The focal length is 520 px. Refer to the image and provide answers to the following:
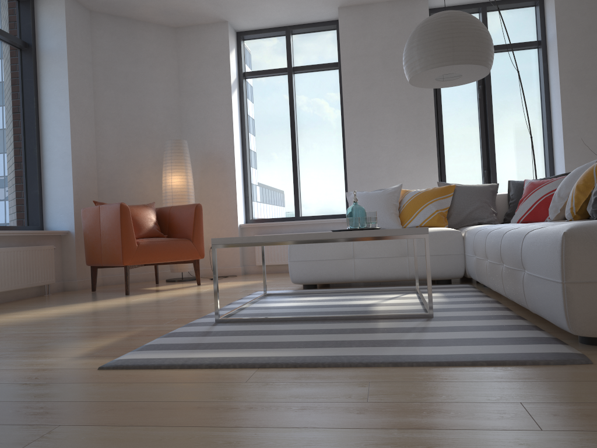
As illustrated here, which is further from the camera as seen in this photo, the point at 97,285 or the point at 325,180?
the point at 325,180

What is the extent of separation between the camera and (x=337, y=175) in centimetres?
633

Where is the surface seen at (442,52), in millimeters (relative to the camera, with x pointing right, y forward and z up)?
(909, 3272, 1083)

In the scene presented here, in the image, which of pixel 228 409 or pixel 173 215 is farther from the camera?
pixel 173 215

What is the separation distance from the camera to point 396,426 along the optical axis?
3.82 feet

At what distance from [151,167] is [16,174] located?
4.63 ft

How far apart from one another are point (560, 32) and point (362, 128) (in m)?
2.29

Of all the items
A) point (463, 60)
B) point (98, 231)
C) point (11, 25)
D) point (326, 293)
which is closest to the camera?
point (463, 60)

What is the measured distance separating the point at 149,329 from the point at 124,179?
3529mm

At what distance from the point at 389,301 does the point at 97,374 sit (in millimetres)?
1824

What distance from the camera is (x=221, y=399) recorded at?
142 centimetres

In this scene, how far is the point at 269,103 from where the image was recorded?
255 inches

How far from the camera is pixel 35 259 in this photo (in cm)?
461

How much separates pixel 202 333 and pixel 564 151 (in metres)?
4.67

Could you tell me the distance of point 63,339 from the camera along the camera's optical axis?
246cm

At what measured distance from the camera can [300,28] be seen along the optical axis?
20.7 feet

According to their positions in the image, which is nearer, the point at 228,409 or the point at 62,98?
the point at 228,409

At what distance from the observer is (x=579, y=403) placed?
1246 millimetres

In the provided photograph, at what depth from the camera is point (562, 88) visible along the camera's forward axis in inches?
216

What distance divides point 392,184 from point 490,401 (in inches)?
181

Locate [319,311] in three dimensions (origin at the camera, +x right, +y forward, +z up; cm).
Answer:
(11, 284, -48)

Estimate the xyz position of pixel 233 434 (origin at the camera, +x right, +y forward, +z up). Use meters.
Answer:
(-0.15, 1.16, -0.47)

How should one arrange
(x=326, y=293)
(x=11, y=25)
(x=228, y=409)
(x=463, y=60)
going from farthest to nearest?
1. (x=11, y=25)
2. (x=326, y=293)
3. (x=463, y=60)
4. (x=228, y=409)
